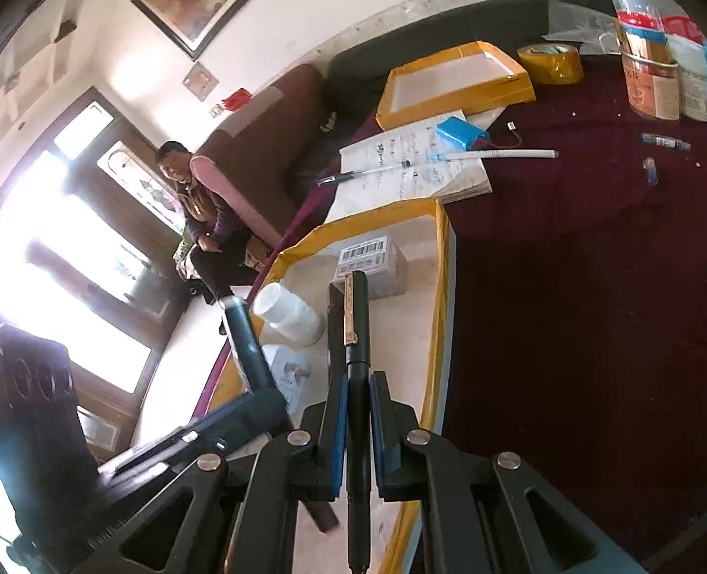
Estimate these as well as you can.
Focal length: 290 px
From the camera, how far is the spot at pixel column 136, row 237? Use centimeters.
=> roughly 229.6 cm
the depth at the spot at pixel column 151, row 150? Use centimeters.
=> roughly 233.6 cm
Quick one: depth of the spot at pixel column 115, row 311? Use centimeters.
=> roughly 209.3 cm
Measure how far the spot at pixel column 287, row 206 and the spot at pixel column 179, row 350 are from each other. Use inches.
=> roughly 68.4 in
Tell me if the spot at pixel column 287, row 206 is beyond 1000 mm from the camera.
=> yes
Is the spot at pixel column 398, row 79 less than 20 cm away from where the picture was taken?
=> no
